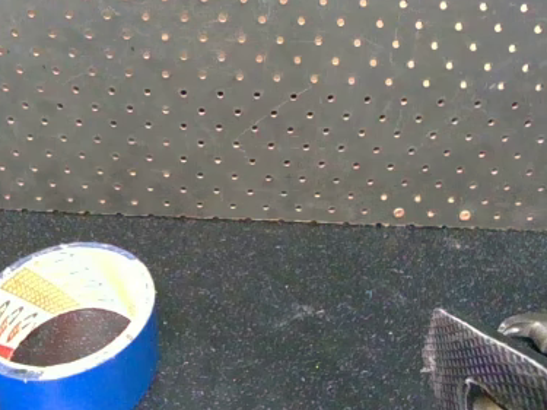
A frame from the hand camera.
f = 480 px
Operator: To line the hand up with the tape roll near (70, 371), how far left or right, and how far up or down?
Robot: left by 6.0 centimetres, down by 10.1 centimetres
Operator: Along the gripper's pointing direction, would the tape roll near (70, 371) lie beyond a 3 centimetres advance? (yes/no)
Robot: yes
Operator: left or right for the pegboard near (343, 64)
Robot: right
